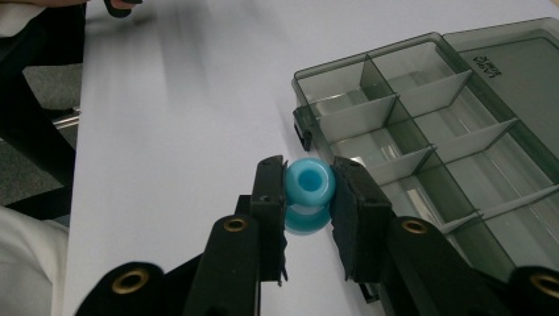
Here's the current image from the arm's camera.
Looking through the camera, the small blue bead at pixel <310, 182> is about 3.4 inches away.
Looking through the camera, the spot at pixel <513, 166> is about 8.4 inches away.
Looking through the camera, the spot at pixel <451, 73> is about 9.4 inches away.
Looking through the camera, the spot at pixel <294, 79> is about 8.9 inches away.
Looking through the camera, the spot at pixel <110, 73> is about 12.1 inches away.
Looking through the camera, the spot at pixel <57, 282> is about 11.0 inches away.
